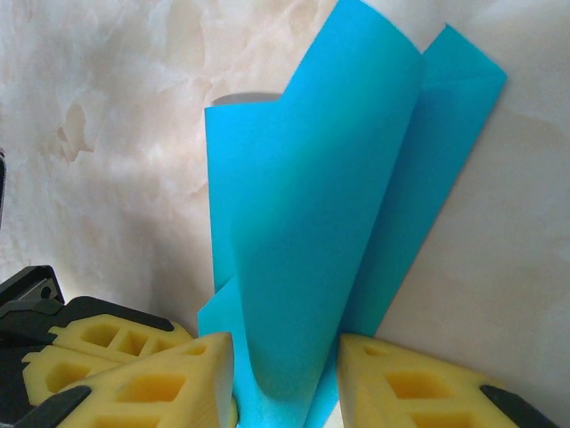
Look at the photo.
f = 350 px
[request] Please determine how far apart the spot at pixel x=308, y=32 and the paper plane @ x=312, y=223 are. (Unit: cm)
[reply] 4.8
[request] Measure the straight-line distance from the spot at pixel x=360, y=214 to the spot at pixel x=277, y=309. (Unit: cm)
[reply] 2.8
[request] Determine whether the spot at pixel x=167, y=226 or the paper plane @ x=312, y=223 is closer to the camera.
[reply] paper plane @ x=312, y=223
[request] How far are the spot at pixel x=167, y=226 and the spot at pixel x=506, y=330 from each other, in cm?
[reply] 11.6
